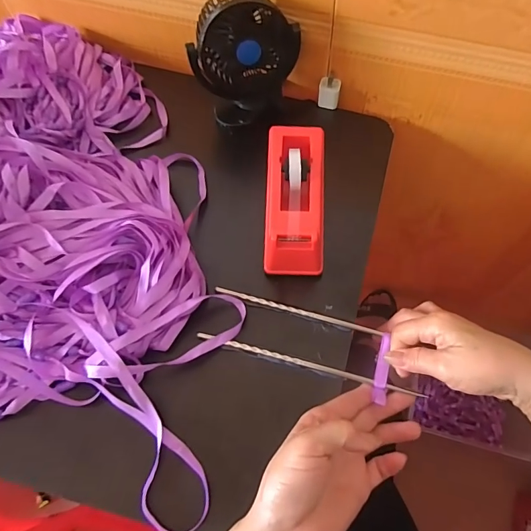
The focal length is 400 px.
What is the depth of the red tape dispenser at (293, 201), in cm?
42.5
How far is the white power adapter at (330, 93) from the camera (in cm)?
53.7
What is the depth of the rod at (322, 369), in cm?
38.3
